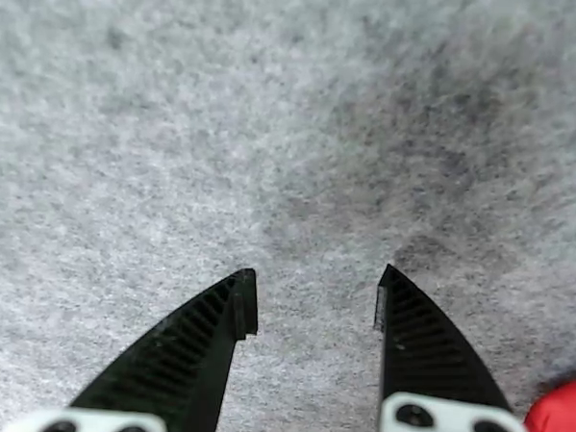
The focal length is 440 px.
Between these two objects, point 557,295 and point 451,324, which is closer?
point 451,324

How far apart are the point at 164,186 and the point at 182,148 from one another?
0.014m

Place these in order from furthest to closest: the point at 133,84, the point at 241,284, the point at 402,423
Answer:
the point at 241,284
the point at 133,84
the point at 402,423

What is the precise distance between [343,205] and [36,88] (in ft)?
0.253

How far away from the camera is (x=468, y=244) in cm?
11.9

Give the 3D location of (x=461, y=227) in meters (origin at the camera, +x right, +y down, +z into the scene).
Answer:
(0.045, 0.003, 0.115)

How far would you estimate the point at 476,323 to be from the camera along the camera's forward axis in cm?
14.2

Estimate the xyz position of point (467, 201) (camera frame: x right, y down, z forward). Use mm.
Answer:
(44, -4, 109)

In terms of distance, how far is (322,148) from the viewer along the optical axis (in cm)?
10.2

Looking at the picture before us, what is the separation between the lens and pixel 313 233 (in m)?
0.121

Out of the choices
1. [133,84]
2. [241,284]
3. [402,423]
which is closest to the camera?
[402,423]

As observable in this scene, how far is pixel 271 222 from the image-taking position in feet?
0.391

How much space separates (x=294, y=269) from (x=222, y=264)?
2.2 centimetres

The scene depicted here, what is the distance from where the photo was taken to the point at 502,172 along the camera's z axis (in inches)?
4.07

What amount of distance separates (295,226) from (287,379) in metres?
0.085

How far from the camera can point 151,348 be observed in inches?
3.61

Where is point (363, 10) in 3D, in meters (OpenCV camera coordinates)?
(0.014, -0.038, 0.082)

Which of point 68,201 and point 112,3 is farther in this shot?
point 68,201

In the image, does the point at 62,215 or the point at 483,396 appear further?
the point at 62,215

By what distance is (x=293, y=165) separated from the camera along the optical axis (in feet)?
0.346

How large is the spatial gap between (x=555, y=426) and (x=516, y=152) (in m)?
0.100

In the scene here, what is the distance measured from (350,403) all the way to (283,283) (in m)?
0.080

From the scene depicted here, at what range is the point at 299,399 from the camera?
0.188 m
